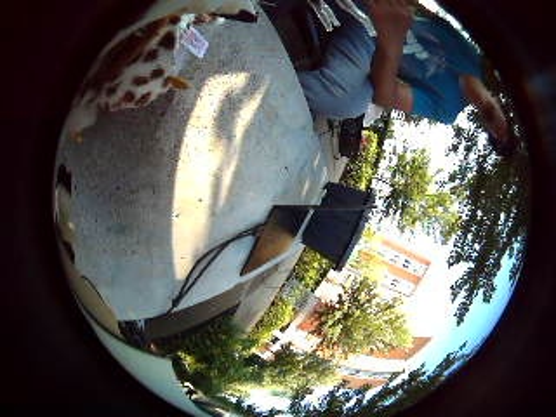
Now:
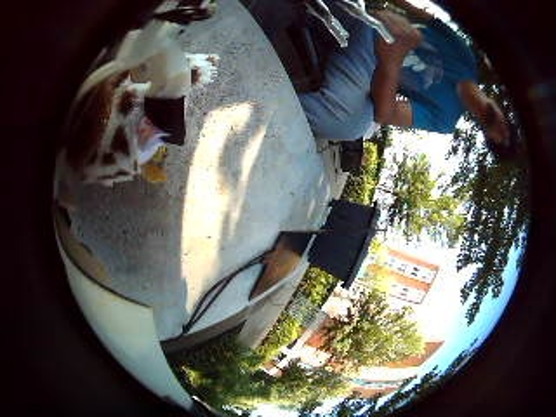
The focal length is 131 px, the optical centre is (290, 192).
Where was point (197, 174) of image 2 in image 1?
[192, 135]
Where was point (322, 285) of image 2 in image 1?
[315, 270]
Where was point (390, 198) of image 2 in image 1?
[386, 189]
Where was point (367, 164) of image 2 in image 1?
[366, 153]
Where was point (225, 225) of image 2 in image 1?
[216, 189]
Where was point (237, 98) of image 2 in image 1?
[234, 67]
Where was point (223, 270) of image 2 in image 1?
[213, 238]
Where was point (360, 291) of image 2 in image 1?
[352, 278]
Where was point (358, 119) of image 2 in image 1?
[358, 99]
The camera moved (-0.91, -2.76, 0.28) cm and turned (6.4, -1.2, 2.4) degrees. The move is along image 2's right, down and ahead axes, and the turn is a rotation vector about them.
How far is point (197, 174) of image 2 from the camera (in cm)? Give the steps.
In image 1: (192, 135)
Lens distortion: too large to triangulate
Depth ~ 12.6 cm
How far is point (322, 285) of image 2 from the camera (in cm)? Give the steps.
In image 1: (315, 270)
Lens distortion: too large to triangulate
Depth ~ 366.2 cm
